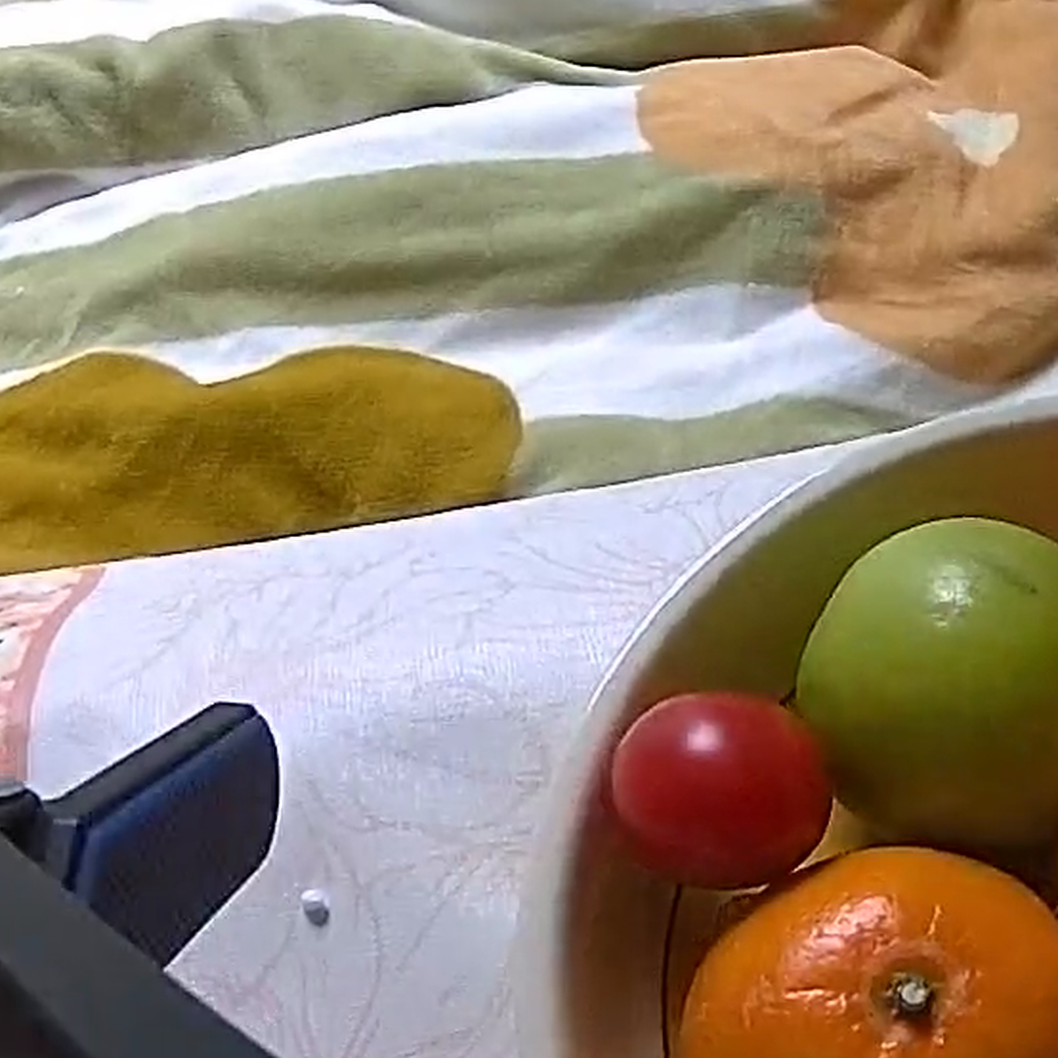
Q1. A hand reaching in from which edge of the photo is more likely to knock the round red tomato located at (722, 799), right or left?
A1. right

Q2. To centre the round red tomato located at (722, 799), which direction would be productive to pan, left or right?
A2. right

